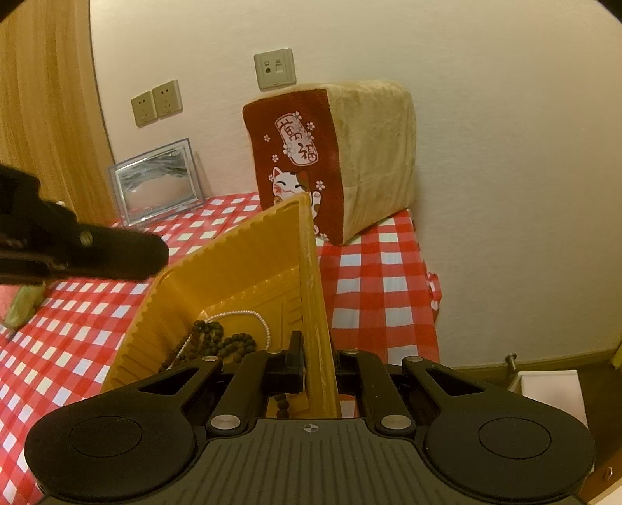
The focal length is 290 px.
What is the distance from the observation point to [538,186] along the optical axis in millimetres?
515

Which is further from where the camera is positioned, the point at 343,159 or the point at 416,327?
the point at 343,159

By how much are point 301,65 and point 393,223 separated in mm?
384

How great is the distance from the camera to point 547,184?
504 mm

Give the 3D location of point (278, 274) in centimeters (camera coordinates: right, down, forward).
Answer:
(-3.2, 0.5, 28.6)

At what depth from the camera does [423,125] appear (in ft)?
1.706

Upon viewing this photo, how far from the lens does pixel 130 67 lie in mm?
525

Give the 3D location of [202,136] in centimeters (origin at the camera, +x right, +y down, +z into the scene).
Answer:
(-26.3, -32.2, 62.1)

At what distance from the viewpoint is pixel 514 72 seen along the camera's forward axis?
0.393 meters

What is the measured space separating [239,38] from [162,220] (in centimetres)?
46.1

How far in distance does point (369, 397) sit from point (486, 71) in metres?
0.660

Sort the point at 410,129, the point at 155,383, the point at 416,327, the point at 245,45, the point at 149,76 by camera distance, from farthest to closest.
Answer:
the point at 149,76 → the point at 245,45 → the point at 410,129 → the point at 416,327 → the point at 155,383

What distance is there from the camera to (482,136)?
49.7cm

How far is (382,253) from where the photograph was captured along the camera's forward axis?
1.247 ft

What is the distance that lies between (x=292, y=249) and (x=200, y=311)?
0.403ft

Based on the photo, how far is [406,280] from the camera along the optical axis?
0.328 meters

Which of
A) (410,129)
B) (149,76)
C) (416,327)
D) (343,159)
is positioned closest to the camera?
(416,327)

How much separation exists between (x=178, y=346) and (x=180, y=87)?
62.7cm

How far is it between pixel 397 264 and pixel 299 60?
1.530 feet

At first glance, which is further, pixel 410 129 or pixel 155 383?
pixel 410 129

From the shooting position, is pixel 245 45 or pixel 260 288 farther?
pixel 245 45

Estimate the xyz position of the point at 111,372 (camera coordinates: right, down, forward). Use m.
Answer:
(-0.154, 0.080, 0.175)

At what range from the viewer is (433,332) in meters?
0.258
